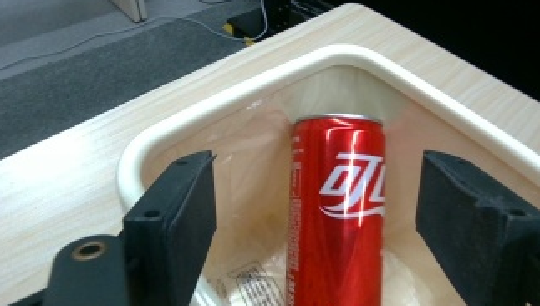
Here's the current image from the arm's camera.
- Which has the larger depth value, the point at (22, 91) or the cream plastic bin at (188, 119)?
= point at (22, 91)
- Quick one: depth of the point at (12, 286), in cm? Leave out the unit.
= 25.7
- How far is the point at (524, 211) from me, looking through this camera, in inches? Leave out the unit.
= 2.6
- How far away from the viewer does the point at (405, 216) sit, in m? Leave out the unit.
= 0.247
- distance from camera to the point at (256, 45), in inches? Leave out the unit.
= 17.7
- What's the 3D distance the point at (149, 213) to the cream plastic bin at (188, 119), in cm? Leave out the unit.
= 9.3
